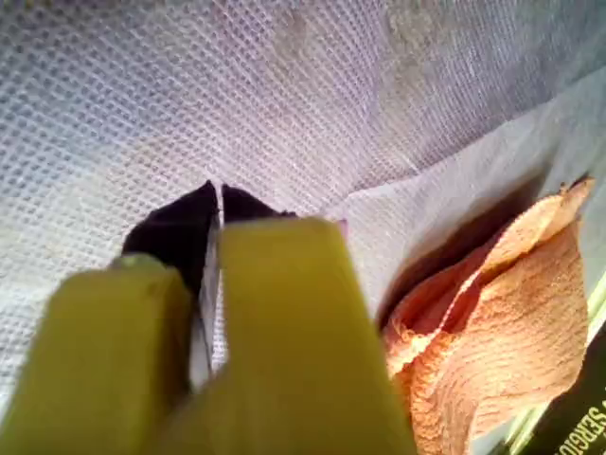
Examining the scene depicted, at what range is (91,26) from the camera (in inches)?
2.60

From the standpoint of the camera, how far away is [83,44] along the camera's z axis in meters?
0.066

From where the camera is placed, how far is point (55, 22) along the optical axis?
6.3cm

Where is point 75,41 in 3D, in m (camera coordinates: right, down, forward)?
(-0.028, -0.026, 0.066)

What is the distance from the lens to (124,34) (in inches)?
2.73

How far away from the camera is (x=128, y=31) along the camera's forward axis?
0.069m

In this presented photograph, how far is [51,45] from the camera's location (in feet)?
0.209

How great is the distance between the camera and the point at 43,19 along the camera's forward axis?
6.2 cm

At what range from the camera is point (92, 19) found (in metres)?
0.066

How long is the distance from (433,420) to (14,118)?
190 mm

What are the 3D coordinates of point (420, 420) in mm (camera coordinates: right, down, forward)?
(55, 75, 200)

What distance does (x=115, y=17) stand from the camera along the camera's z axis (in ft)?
0.222

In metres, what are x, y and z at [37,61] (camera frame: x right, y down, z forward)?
(-0.032, -0.022, 0.064)
